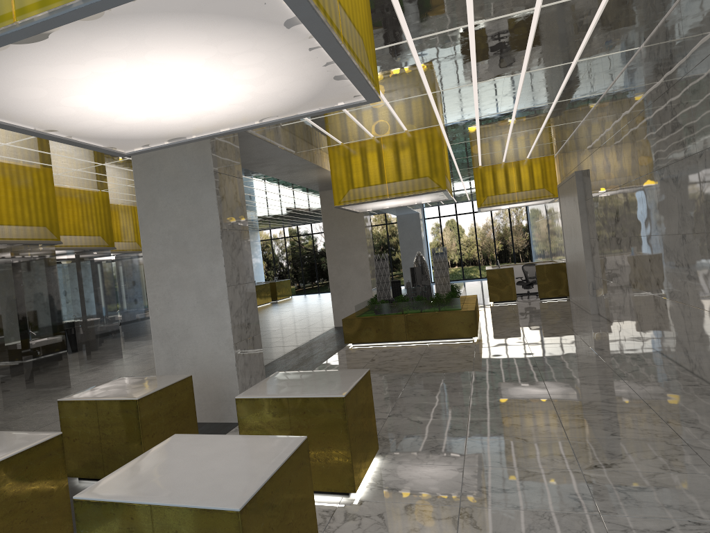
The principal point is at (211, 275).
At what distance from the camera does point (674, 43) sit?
9231 mm

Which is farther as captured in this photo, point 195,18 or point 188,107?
point 188,107

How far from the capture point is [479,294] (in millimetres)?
30869

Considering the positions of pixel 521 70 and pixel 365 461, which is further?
pixel 521 70

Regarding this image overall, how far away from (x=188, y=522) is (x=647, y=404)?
818cm

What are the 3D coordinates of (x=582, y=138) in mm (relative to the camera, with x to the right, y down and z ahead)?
(11321, -4175, 18040)

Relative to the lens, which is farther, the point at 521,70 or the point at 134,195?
the point at 134,195

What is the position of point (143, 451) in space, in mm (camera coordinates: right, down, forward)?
(-857, 2216, 7459)

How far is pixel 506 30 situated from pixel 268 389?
6.94 metres

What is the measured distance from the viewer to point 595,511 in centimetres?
555

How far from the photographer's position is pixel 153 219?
35.3ft

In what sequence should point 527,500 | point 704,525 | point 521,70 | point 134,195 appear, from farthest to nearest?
1. point 134,195
2. point 521,70
3. point 527,500
4. point 704,525

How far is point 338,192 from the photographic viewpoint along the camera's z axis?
1717 cm

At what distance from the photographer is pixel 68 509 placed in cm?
609

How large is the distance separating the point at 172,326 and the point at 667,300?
934 cm

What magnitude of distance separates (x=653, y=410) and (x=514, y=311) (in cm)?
1418

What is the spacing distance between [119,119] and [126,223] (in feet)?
63.5

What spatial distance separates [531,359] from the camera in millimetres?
12869

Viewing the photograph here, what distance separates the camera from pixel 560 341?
14669 mm

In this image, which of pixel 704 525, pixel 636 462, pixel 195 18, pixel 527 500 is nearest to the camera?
pixel 195 18

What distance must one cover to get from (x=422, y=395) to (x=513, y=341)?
6214 mm

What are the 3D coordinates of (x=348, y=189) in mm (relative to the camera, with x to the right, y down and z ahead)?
(3964, -2488, 17058)

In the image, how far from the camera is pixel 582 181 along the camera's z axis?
18657 millimetres
